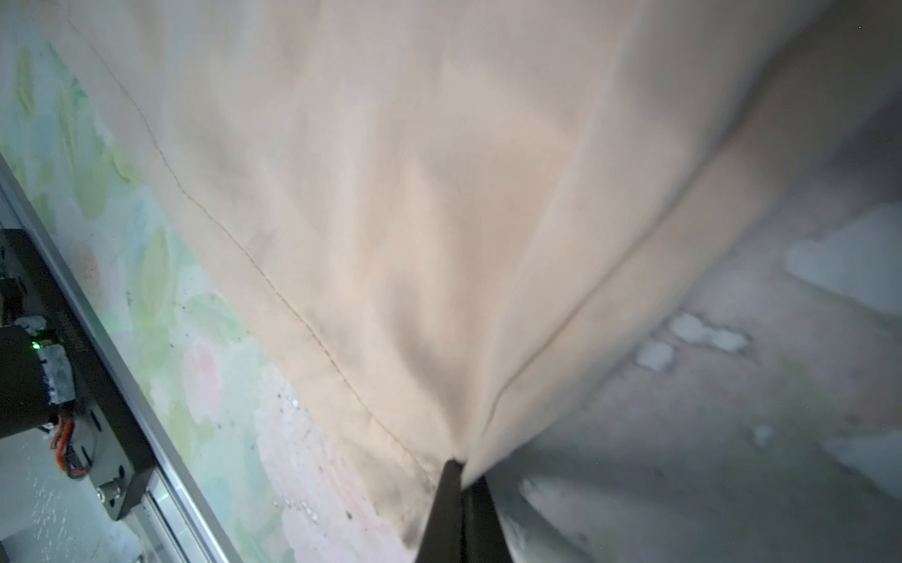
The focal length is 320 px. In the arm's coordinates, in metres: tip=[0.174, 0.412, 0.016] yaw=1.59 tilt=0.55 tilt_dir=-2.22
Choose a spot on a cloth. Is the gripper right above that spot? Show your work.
Cloth: pixel (452, 188)
Going straight down, the gripper lands at: (456, 469)
Gap right in the image ≈ 0.001 m
Gap up in the image ≈ 0.076 m
Image right, in the arm's axes = (cos(yaw), sin(yaw)) = (cos(1.59), sin(1.59)) = (-0.019, 1.000)
Image up, in the arm's axes = (-sin(yaw), cos(yaw)) = (-1.000, -0.019)
Move = gap right × image right + gap up × image up = 0.001 × (-0.019, 1.000) + 0.076 × (-1.000, -0.019) = (-0.076, 0.000) m
Target = tip + move = (0.174, 0.412) + (-0.076, 0.000) = (0.098, 0.412) m
Distance to move = √((-0.076)² + 0.000²) = 0.076 m
Lined up (within 0.02 m)? 0.076 ≥ 0.02, so no
